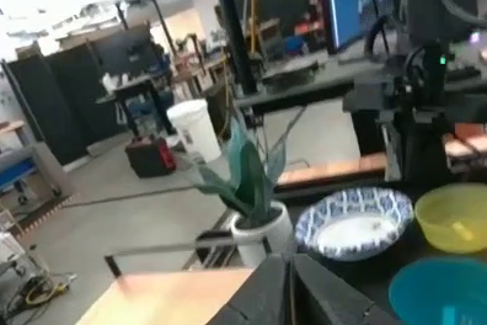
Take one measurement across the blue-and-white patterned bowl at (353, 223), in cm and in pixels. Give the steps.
True size ≈ 17.4 cm
Edges: (296, 224), (407, 224)
Size in the image = 407 - 296 = 111 px
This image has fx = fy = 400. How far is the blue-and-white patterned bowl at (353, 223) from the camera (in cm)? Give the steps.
Depth = focal length · true size / size in the image = 400 · 17.4 / 111 = 62.7 cm
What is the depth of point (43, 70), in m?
4.92
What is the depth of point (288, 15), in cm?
499.3
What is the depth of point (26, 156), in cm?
436.1
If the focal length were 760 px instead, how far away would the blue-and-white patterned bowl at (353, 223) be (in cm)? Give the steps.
Depth = focal length · true size / size in the image = 760 · 17.4 / 111 = 119.1 cm
